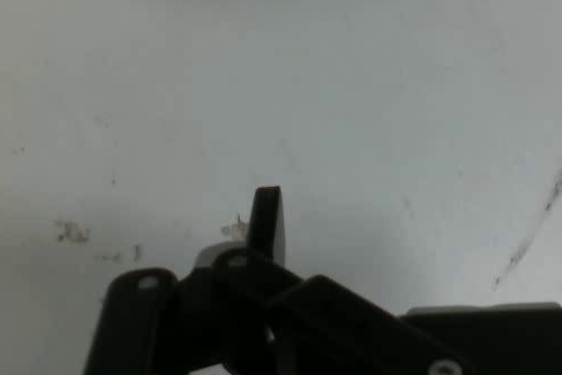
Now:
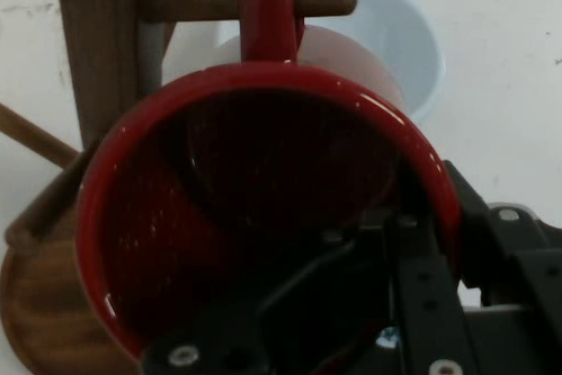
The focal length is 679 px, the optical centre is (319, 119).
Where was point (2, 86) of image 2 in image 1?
out of view
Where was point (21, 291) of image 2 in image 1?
out of view
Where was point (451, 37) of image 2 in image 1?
out of view
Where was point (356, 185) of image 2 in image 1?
out of view
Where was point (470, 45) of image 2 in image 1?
out of view
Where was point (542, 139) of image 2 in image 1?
out of view
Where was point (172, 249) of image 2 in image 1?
out of view
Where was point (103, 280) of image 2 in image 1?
out of view
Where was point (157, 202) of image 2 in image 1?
out of view
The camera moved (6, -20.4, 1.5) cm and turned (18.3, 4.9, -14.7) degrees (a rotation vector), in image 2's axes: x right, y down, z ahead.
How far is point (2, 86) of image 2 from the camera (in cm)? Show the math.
In image 1: out of view, so can't triangulate
Estimated depth ≈ 46.4 cm
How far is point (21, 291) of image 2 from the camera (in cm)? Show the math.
In image 1: out of view, so can't triangulate
Estimated depth ≈ 38.7 cm
